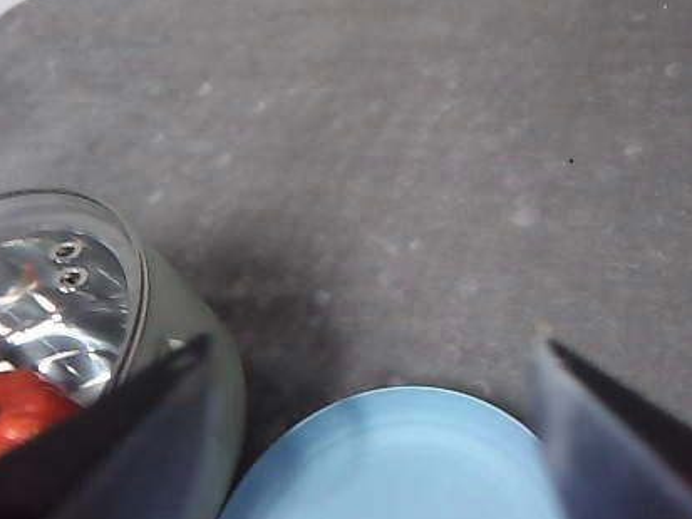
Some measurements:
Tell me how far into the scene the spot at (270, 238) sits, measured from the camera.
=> 56.2 cm.
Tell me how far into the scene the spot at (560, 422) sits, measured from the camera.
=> 11.6 cm.
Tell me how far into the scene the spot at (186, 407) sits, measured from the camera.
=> 11.6 cm.
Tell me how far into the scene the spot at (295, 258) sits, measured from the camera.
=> 54.1 cm.
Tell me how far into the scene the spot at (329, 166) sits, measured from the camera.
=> 59.0 cm.
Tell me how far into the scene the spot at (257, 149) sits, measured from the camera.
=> 63.4 cm.
